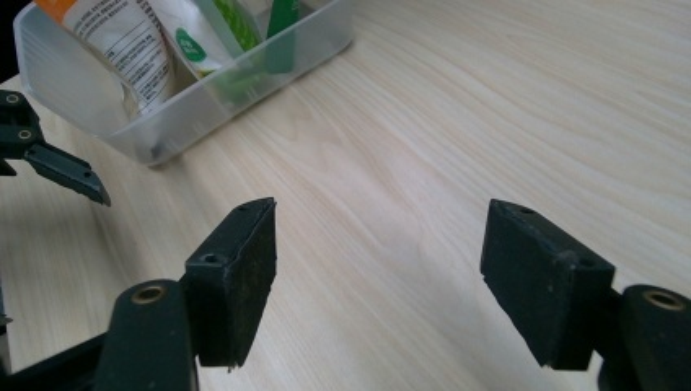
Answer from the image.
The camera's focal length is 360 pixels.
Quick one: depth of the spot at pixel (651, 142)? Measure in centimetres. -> 21.1cm
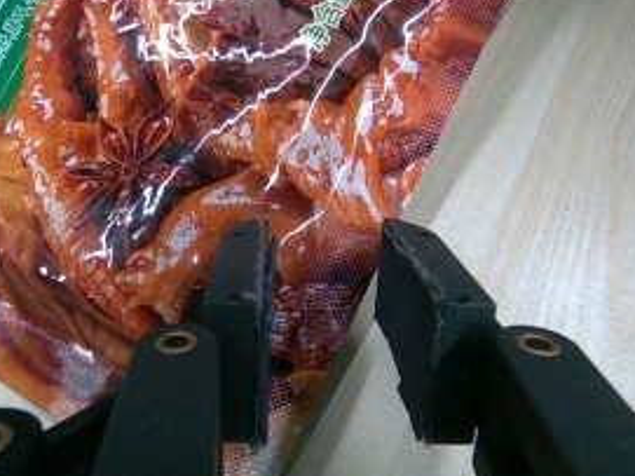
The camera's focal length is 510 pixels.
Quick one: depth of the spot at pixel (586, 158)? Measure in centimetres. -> 14.8cm
